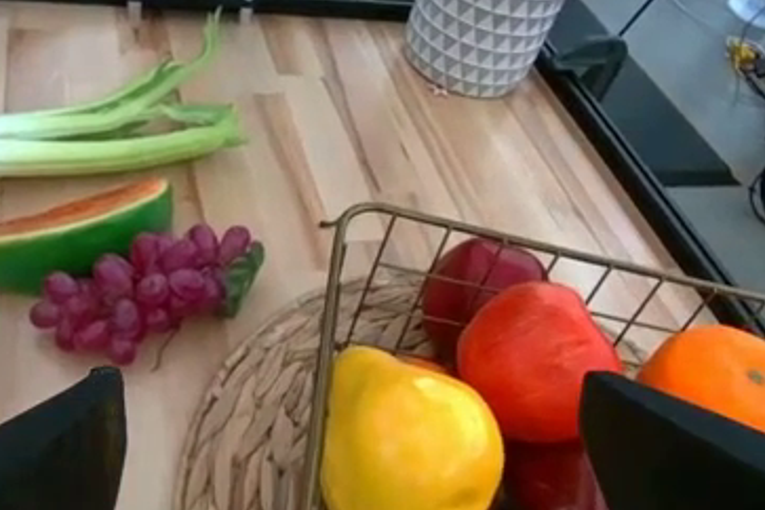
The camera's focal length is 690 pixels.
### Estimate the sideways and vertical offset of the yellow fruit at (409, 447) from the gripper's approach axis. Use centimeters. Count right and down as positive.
[3.0, 9.3]

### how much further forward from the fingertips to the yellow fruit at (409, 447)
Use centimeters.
12.0

